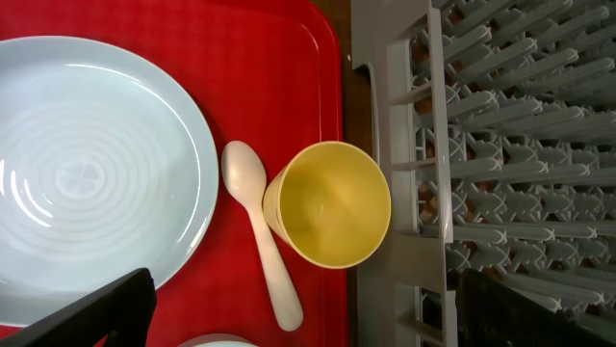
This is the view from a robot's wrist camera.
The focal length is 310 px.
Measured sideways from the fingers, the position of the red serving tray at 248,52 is 5.1 centimeters left.
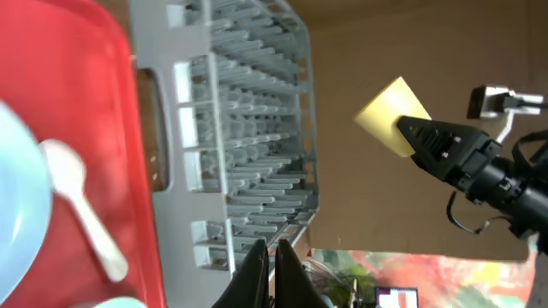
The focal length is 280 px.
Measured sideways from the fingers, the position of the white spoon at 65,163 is 18.1 centimeters left.
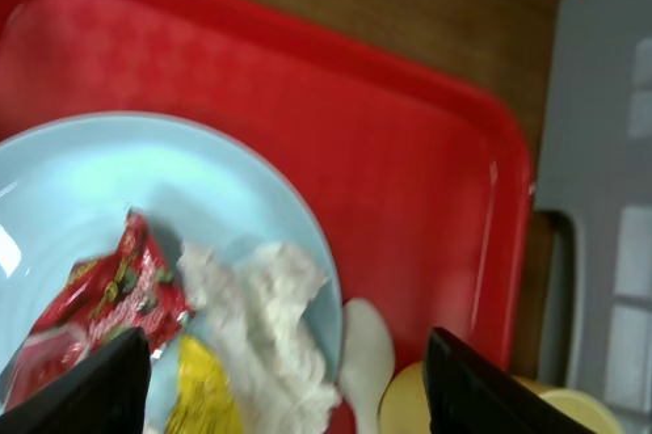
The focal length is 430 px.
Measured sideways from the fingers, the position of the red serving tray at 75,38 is 10.2 centimeters left.
